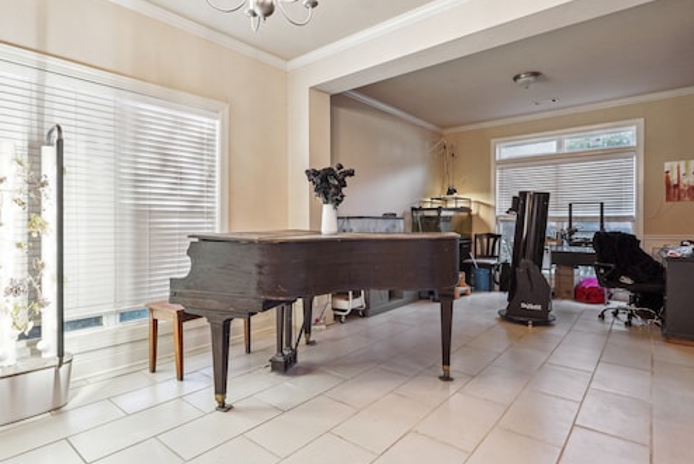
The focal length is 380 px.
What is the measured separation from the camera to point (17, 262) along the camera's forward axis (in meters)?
2.20

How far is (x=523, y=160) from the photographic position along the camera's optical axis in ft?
21.6

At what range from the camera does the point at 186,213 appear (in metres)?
3.12

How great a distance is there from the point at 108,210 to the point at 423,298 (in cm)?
437

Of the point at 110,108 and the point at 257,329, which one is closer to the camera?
the point at 110,108

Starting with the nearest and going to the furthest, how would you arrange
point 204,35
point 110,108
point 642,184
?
point 110,108, point 204,35, point 642,184

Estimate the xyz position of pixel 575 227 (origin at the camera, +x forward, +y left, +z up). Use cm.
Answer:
(623, -352, 7)

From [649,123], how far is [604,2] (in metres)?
3.95

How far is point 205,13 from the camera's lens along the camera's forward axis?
3002 millimetres

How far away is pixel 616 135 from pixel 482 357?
15.0 ft

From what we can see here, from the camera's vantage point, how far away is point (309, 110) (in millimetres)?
3918

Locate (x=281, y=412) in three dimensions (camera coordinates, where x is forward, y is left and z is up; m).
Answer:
(2.19, 0.39, -1.07)

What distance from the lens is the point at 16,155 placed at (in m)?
2.14

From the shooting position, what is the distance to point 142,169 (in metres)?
2.83

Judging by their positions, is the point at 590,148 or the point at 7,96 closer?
the point at 7,96

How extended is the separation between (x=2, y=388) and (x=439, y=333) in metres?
3.45

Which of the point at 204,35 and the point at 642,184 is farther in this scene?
the point at 642,184

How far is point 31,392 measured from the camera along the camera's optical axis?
1989mm

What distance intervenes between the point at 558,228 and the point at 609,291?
1.15 meters

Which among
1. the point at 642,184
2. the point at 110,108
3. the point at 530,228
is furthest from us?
the point at 642,184

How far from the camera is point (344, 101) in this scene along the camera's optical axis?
16.5 feet

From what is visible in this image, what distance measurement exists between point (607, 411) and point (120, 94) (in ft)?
12.6

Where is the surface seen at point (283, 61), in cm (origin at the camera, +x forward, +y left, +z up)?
(394, 69, 179)
